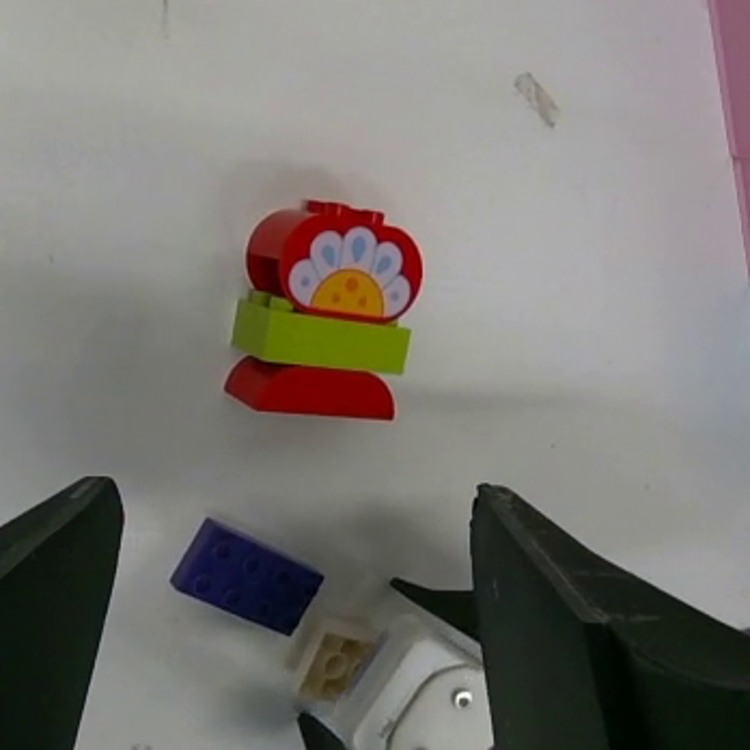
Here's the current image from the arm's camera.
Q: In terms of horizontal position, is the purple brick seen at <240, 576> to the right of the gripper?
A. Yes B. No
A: B
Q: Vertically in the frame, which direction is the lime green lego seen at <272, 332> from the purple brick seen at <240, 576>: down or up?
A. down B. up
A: B
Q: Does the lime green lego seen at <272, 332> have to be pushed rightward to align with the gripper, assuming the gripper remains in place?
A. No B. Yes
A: B
